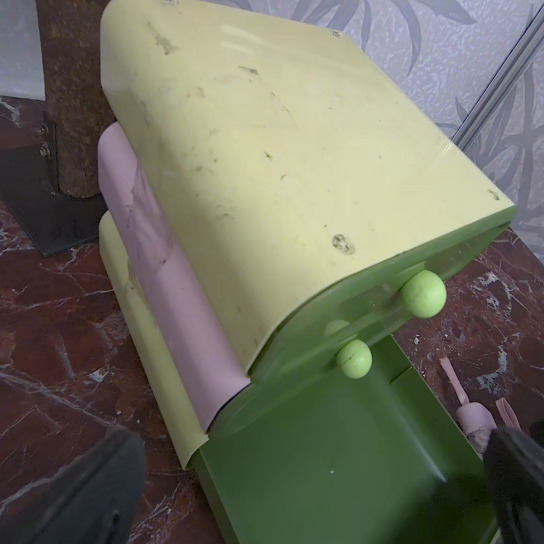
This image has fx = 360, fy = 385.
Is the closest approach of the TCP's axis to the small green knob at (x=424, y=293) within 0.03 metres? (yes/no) no
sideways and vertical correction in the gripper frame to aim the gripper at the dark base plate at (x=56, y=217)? left 9.8 inches, down 1.9 inches
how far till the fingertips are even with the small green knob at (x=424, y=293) 3.6 inches
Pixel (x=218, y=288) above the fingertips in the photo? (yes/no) yes
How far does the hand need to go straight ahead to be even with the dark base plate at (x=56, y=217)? 10.3 inches
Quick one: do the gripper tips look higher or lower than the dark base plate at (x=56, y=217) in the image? lower
